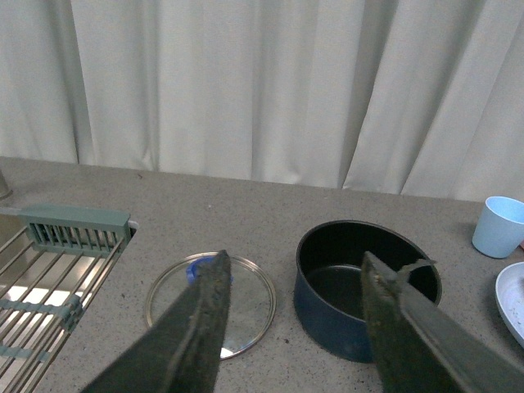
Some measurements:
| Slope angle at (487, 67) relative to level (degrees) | 89° |
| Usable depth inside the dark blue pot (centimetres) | 8.1 centimeters |
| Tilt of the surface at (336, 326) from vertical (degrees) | 7° |
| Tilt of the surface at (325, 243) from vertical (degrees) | 3° |
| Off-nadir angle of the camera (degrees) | 58° |
